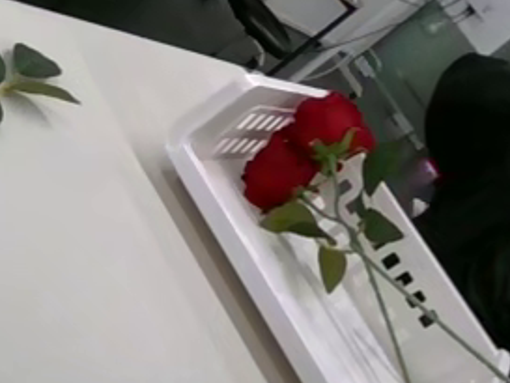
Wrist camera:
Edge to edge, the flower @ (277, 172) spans 7.3 centimetres.
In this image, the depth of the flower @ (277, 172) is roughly 76.9 centimetres.
